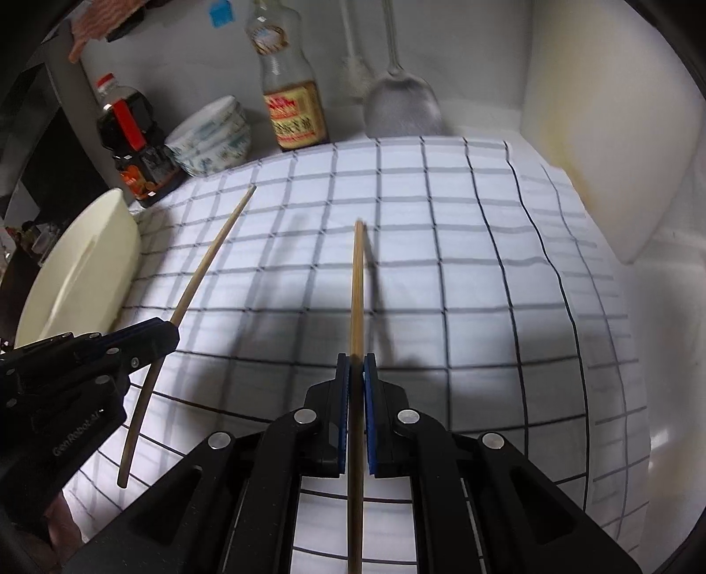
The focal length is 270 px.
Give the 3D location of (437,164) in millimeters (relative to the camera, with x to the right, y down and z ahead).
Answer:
(83, -138, 242)

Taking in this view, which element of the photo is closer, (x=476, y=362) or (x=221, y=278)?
(x=476, y=362)

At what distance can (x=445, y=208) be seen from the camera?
222 millimetres

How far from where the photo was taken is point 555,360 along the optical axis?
13.6 cm

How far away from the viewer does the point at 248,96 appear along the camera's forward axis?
0.988 ft

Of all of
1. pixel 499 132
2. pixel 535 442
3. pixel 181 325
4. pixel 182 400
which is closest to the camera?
pixel 535 442

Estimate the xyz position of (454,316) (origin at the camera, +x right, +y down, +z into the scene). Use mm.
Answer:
(65, 10, 168)

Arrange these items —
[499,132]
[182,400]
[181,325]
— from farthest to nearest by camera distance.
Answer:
[499,132] > [181,325] > [182,400]

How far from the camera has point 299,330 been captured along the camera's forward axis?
0.180m

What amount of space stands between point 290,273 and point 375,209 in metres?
0.095

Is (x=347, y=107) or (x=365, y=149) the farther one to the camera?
(x=347, y=107)

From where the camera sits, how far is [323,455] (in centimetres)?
6.3

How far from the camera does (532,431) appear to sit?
11.9 centimetres

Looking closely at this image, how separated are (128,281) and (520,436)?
378mm

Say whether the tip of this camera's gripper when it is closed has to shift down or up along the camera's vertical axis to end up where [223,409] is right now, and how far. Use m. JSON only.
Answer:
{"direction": "down", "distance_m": 0.035}

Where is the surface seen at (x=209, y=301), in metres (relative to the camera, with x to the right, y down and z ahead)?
(-0.122, 0.000, 0.206)

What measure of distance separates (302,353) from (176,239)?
226 mm

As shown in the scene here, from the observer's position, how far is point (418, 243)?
0.204 m

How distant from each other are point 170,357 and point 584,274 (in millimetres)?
350

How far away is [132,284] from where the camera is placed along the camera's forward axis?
24.1 centimetres

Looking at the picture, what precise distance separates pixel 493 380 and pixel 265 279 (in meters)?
0.179

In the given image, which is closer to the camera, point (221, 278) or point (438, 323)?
point (438, 323)

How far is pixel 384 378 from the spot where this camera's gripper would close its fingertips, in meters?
0.032

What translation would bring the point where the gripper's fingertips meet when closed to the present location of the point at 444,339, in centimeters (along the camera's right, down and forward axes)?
(5.4, -1.3, 3.2)

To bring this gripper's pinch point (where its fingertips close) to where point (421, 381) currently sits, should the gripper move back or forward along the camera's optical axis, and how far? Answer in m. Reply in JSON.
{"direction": "forward", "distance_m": 0.022}

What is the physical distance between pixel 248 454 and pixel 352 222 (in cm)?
20.0

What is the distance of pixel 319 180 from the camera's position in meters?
0.260
